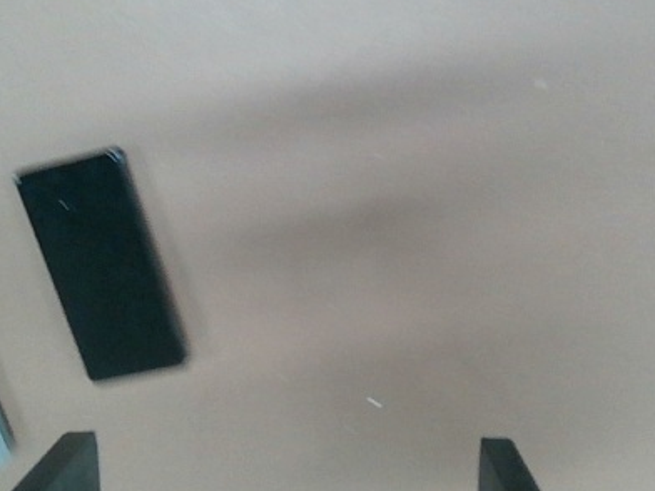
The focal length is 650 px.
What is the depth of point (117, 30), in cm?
39.6
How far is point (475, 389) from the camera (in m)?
0.47
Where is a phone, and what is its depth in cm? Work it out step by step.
Location: (79, 201)
Opposite edges: (68, 161), (137, 372)
Size in the image = sqrt((137 - 68)^2 + (372 - 161)^2) = 222 px
Real size ≈ 15.5 cm
Depth = focal length * real size / size in the image = 650 * 15.5 / 222 = 45.4 cm
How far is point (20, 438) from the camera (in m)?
0.48
